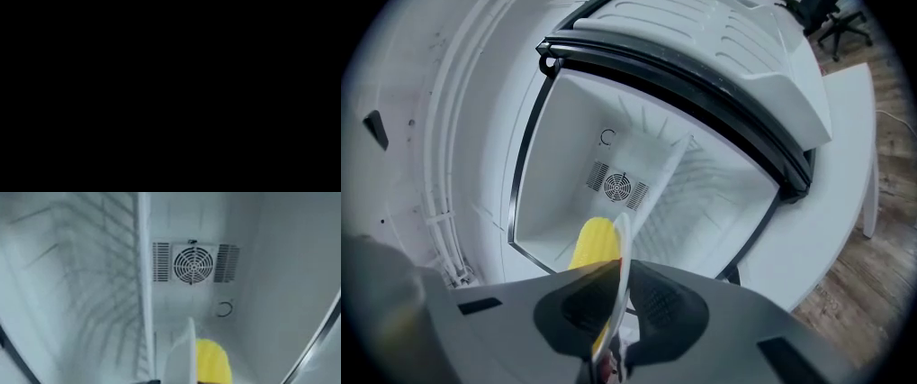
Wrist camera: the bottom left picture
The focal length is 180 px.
the round fan grille @ (194, 265), width 3 in
Find the distance between the round fan grille @ (194, 265) and the camera. 15 in
